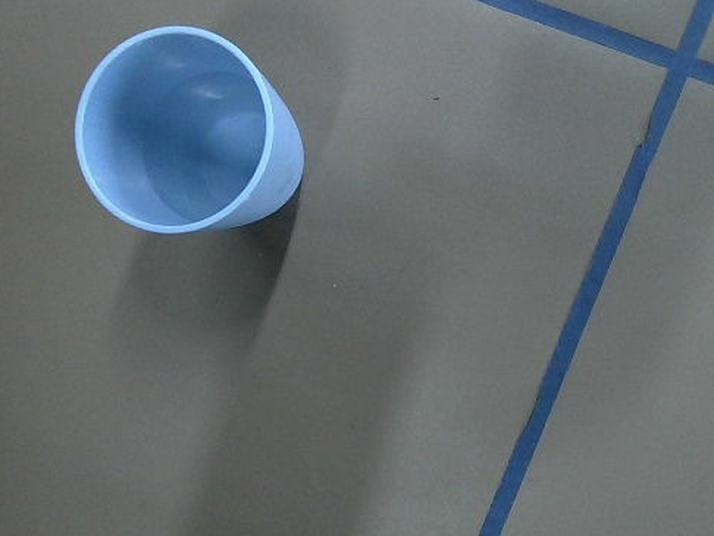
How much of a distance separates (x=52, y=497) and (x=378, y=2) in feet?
1.05

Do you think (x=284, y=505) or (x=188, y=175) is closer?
(x=188, y=175)

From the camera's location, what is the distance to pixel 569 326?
342 mm

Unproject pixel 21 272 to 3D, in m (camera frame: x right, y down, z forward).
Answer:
(-0.185, 0.002, 0.385)

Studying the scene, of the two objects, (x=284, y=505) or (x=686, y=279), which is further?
(x=284, y=505)

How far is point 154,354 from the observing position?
37.5 cm

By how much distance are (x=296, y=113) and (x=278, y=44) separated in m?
0.04

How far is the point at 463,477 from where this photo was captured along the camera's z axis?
35.3 cm

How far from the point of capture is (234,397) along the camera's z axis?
1.212 ft

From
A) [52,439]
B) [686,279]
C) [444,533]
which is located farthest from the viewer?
[52,439]

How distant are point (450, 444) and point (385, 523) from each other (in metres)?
0.05

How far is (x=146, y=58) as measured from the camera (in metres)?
0.27

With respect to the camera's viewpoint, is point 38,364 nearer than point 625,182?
No

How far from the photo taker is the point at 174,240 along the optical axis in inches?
14.64

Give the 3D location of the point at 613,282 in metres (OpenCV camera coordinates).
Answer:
(0.130, 0.008, 0.339)

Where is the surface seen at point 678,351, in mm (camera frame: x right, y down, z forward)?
(161, 42, 335)

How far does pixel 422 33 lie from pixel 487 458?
0.22 m

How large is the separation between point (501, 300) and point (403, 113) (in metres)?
0.11

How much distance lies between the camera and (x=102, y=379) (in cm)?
38.0

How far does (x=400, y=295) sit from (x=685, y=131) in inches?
6.55

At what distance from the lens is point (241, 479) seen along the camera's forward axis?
0.37 m

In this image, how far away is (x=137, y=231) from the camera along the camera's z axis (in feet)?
1.23

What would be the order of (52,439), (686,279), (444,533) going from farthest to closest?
1. (52,439)
2. (444,533)
3. (686,279)
